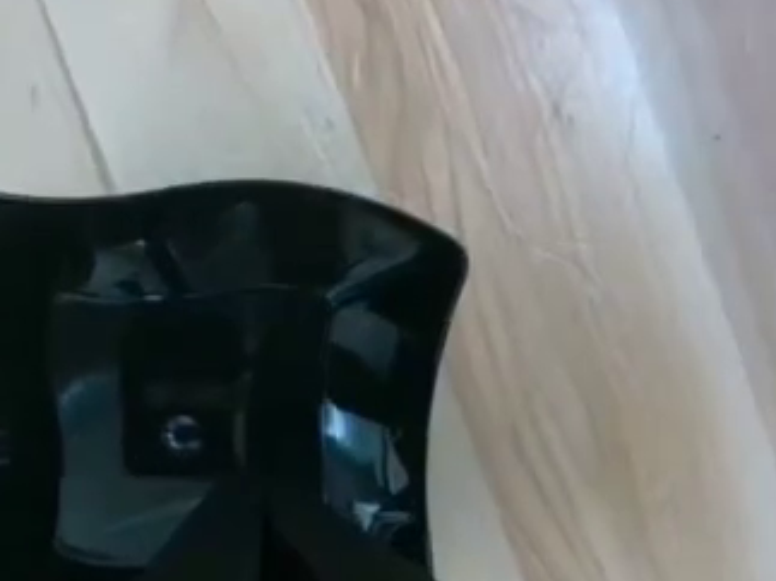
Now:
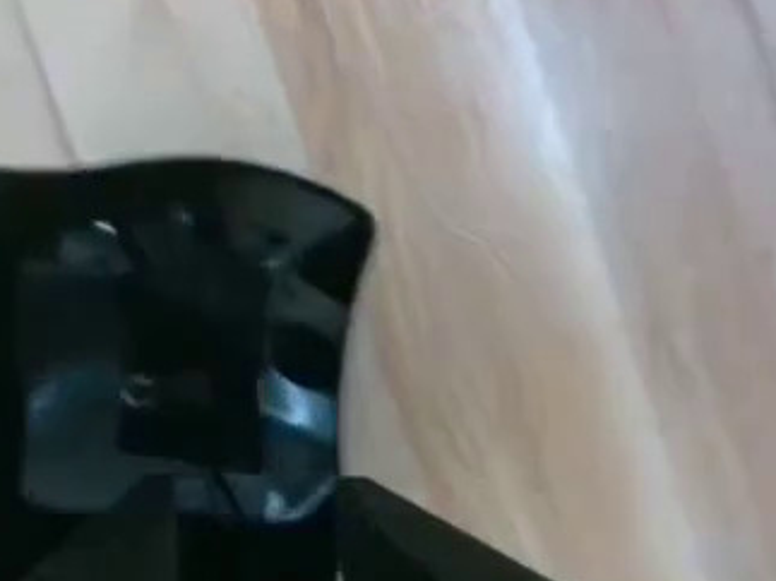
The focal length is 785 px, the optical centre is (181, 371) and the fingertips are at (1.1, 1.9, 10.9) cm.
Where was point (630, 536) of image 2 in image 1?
out of view
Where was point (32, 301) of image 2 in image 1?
[65, 335]
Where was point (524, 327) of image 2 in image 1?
[618, 352]
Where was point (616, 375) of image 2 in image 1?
[726, 405]
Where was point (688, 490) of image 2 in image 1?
out of view
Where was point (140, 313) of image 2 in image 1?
[182, 343]
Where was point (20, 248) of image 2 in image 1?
[50, 280]
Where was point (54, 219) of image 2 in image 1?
[86, 248]
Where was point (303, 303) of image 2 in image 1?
[370, 333]
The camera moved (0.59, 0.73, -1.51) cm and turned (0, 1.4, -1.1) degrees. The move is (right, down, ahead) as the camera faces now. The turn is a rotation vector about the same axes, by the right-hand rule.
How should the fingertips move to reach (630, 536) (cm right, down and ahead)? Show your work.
Same point in image 1: out of view, so can't triangulate
Depth by eye ~ 15.1 cm
Right of the camera = (x - centre x) * depth / focal length = (630 - 181) * 15.1 / 785 = 8.6 cm
Down from the camera = (y - centre y) * depth / focal length = (536 - 371) * 15.1 / 785 = 3.2 cm
Offset = (right, down, depth) - fingertips = (8.6, 3.2, 15.1) - (1.1, 1.9, 10.9) = (7.5, 1.3, 4.2) cm
Between the fingers? no
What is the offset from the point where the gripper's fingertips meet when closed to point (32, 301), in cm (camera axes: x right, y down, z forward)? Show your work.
Same point in image 1: (65, 335)
Lens distortion: small
With the camera's turn undone = (65, 335) rotated by (0, -1.4, 1.1) degrees = (46, 332)
Parallax in y = 332 - 301 = 31 px
Pixels from centre = 332 - 371 = -39 px
Depth = (focal length * move down - pixels from centre * move ahead) / parallax = (785 * 0.73 - (-39) * (-1.51)) / 31 = (573.05 - 58.89) / 31 = 514.16 / 31 = 16.6 cm
Right of the camera = (x - centre x) * depth / focal length = (32 - 181) * 16.6 / 785 = -3.2 cm
Down from the camera = (y - centre y) * depth / focal length = (301 - 371) * 16.6 / 785 = -1.5 cm
Offset = (right, down, depth) - fingertips = (-3.2, -1.5, 16.6) - (1.1, 1.9, 10.9) = (-4.3, -3.4, 5.7) cm
Between the fingers? no
